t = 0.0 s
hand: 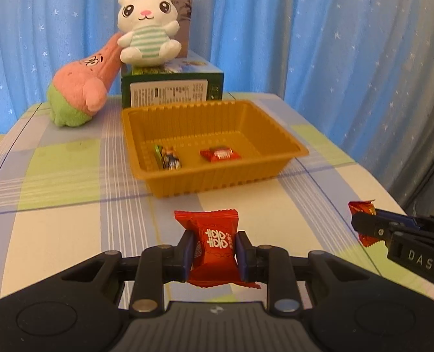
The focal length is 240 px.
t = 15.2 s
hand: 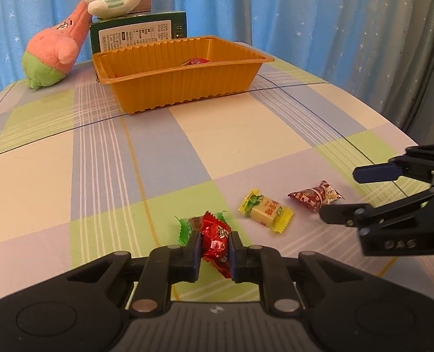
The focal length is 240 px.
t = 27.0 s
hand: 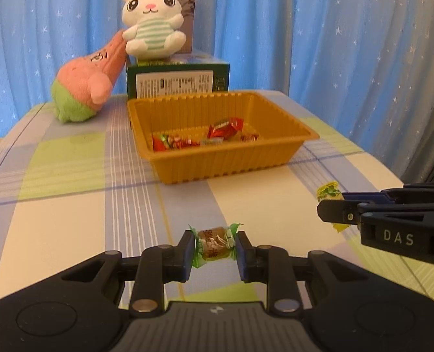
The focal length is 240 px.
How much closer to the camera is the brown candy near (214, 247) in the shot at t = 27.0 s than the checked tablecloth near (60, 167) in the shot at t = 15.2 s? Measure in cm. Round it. 11
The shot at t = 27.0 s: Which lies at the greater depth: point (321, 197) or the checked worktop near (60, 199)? checked worktop near (60, 199)
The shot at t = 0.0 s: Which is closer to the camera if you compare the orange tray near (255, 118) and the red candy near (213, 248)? red candy
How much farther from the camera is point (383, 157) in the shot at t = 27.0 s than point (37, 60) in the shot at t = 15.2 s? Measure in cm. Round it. 63
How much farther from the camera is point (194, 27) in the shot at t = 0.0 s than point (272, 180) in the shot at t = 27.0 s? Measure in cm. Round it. 23
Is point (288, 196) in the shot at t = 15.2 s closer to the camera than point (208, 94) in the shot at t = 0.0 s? Yes.
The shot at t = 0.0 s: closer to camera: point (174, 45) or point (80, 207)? point (80, 207)
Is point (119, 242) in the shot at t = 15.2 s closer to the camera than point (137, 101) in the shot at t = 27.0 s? Yes.
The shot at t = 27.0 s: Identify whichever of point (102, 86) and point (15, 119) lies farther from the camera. point (15, 119)
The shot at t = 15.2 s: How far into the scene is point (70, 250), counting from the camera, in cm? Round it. 18
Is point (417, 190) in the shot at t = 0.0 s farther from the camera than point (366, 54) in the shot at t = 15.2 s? Yes.
